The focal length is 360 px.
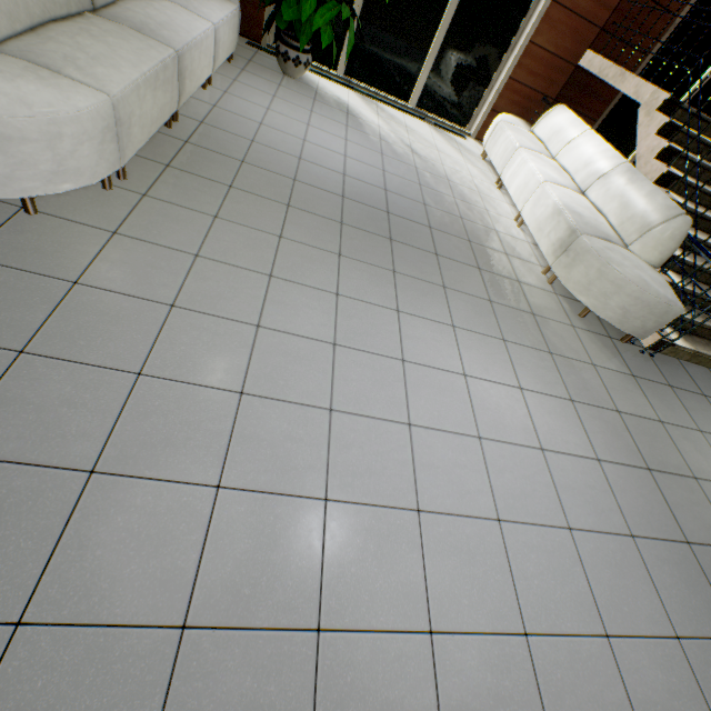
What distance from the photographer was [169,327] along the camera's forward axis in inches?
79.0

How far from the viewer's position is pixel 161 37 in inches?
116

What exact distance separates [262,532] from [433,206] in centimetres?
397

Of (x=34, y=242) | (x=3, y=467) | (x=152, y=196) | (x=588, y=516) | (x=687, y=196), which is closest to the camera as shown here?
(x=3, y=467)

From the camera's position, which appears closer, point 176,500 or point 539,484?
point 176,500

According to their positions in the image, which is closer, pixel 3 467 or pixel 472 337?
pixel 3 467

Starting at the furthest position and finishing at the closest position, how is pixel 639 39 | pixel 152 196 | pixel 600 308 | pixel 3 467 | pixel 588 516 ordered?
pixel 639 39
pixel 600 308
pixel 152 196
pixel 588 516
pixel 3 467

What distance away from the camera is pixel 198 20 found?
3.53 meters

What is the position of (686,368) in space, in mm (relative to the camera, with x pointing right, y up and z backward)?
(3670, -142, -3947)

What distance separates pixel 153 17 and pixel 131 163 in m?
1.46

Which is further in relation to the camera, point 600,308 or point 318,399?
point 600,308

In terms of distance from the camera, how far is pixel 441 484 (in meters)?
1.99

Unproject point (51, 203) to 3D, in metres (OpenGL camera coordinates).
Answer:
(-1.93, 0.96, -2.26)

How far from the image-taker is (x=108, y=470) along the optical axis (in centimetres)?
149

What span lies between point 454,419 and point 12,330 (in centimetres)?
243

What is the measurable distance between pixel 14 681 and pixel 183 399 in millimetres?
1057

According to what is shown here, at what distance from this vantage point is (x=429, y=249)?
3.58 metres

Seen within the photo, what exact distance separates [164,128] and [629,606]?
4910mm

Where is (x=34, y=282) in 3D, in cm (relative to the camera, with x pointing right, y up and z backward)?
(-170, 39, -189)

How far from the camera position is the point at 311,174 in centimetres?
368

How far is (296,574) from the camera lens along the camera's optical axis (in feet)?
4.90

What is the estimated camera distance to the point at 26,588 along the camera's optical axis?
1202mm

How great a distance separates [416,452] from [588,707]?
4.25 ft
